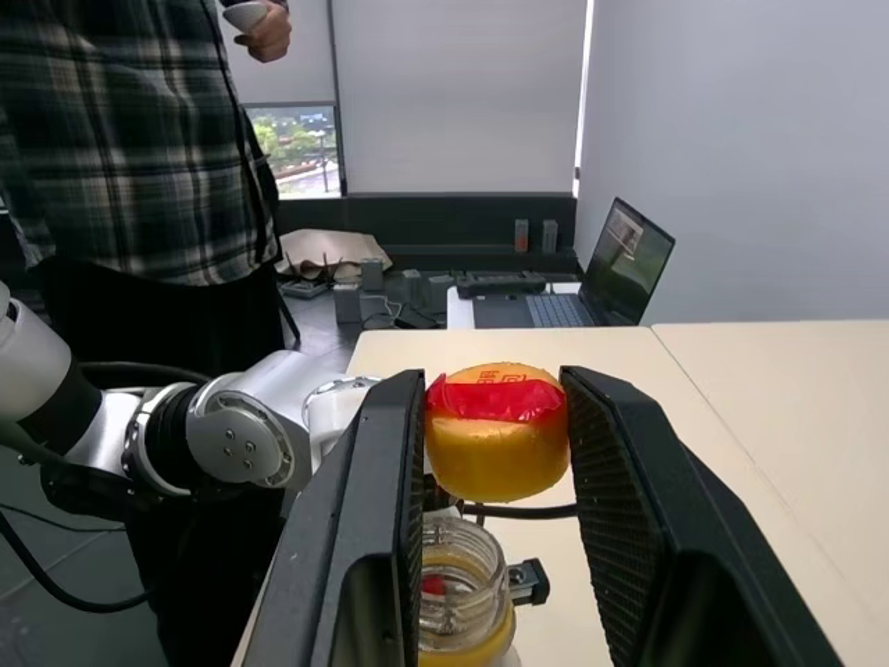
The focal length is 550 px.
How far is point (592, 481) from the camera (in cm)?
8.4
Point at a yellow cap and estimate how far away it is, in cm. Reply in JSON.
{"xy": [495, 431], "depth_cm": 9.1}
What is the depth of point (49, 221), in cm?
57.8
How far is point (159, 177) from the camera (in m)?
0.613
